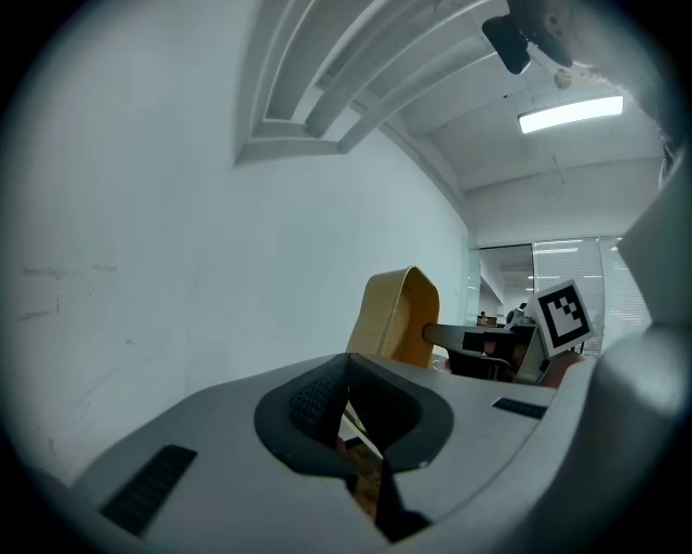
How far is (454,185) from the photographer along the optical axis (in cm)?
232.2

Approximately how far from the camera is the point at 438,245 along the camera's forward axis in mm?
1582

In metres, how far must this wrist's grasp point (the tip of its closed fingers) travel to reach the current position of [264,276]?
0.71

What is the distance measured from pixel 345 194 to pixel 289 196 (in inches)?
13.91

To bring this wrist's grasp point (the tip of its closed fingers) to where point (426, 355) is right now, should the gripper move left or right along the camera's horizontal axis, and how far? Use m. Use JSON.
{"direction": "right", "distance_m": 0.100}

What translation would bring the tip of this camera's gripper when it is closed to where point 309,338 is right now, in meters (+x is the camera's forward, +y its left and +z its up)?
(0.707, 0.207, -0.280)

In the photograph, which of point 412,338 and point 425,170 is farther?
point 425,170

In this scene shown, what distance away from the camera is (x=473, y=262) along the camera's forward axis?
2.26 meters

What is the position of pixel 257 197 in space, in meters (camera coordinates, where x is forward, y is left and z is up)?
(0.678, 0.428, 0.371)

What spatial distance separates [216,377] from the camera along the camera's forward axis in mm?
558

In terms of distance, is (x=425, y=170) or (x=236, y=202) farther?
(x=425, y=170)

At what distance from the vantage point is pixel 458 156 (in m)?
2.06

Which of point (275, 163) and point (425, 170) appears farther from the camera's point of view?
point (425, 170)

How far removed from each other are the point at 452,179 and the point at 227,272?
330.9 centimetres

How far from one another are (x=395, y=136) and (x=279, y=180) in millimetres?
1386

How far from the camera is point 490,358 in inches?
5.25

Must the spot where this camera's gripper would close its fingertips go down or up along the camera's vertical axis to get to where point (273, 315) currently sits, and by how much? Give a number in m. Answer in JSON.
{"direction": "down", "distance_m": 0.138}

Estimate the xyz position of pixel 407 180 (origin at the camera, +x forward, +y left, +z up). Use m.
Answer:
(1.322, -0.545, 0.871)

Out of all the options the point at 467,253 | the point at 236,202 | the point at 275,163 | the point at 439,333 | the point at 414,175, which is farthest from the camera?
the point at 467,253

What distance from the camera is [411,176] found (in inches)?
54.03

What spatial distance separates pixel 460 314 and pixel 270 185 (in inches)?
98.15

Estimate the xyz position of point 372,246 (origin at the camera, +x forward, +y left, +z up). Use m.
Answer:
(1.054, -0.164, 0.191)

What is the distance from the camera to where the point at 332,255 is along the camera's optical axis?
895 mm

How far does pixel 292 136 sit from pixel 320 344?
120.7 cm

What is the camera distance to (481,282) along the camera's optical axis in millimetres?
3631

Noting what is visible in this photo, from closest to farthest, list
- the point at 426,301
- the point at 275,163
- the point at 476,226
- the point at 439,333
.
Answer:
the point at 439,333 → the point at 426,301 → the point at 275,163 → the point at 476,226

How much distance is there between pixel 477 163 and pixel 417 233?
2.37m
